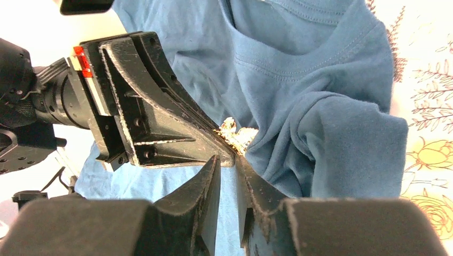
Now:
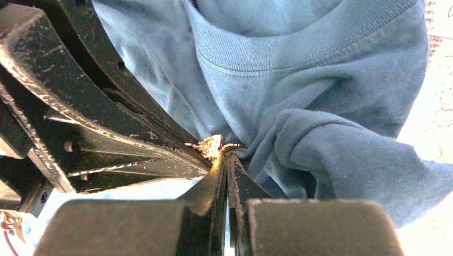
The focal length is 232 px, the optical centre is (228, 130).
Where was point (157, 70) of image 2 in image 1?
[214, 94]
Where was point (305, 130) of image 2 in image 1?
[303, 113]
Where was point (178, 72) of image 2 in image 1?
[227, 94]
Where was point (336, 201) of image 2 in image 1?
on the gripper
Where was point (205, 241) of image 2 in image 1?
on the gripper
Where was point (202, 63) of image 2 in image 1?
[242, 84]
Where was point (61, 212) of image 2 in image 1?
on the gripper
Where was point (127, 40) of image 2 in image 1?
[197, 77]
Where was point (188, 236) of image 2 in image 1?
on the gripper
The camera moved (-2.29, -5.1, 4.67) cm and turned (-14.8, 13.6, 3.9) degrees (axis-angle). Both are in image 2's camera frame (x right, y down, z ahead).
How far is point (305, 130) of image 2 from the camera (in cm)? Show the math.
Match in image 1: (303, 113)
Lens distortion: small
Without the rotation = (303, 113) rotated by (14.8, -13.6, -3.9) degrees = (244, 49)
Disparity in y = 49 − 130 = -81 px
Pixels from centre = 49 − 130 = -81 px
Depth = (focal length × move down − pixels from centre × move ahead) ÷ disparity = (232 × (-5.1) − (-81) × 4.67) ÷ (-81) = (-1183.2 − (-378.27)) ÷ (-81) = -804.93 ÷ (-81) = 9.9 cm
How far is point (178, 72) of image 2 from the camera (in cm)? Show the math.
Match in image 1: (227, 94)
Lens distortion: small
Without the rotation = (227, 94) rotated by (14.8, -13.6, -3.9) degrees = (163, 28)
Disparity in y = 28 − 72 = -44 px
Pixels from centre = 28 − 130 = -102 px
Depth = (focal length × move down − pixels from centre × move ahead) ÷ disparity = (232 × (-5.1) − (-102) × 4.67) ÷ (-44) = (-1183.2 − (-476.34)) ÷ (-44) = -706.86 ÷ (-44) = 16.1 cm
